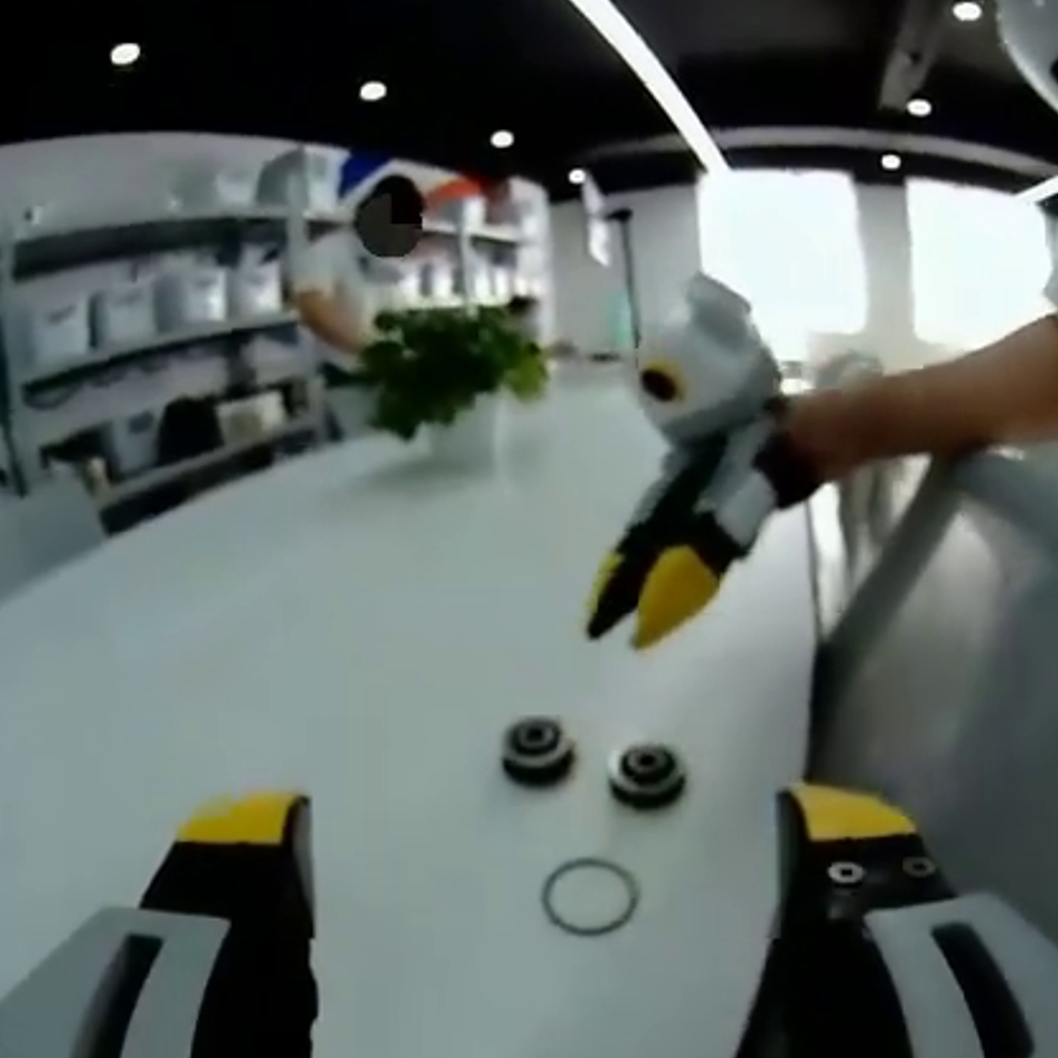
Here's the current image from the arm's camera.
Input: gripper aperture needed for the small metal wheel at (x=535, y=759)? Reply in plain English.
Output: I'd estimate 41 millimetres.
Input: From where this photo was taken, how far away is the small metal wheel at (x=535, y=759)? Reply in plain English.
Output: It's about 287 millimetres away.
